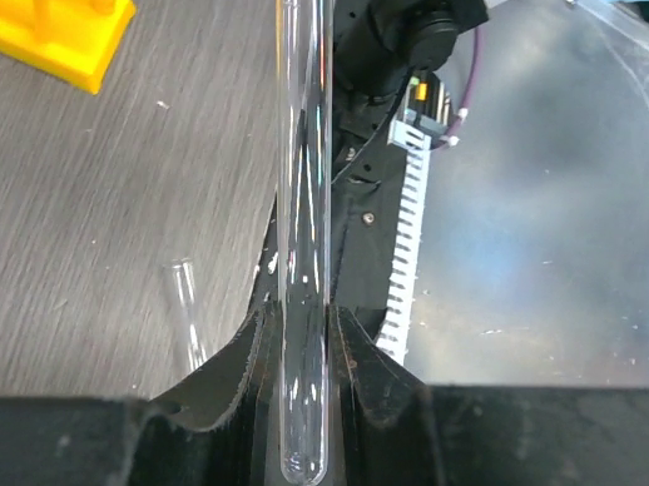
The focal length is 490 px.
Guess how far the point at <336, 49> is from the lens.
A) 18 centimeters
B) 61 centimeters
C) 27 centimeters
D) 40 centimeters
D)

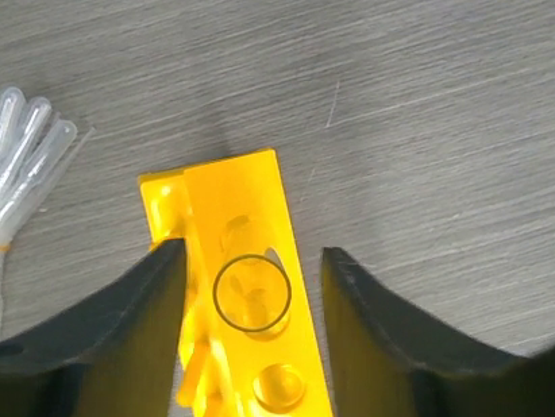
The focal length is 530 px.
Guess how far the point at <138, 313> is from the lens.
A) 9 centimeters
B) 7 centimeters
C) 5 centimeters
A)

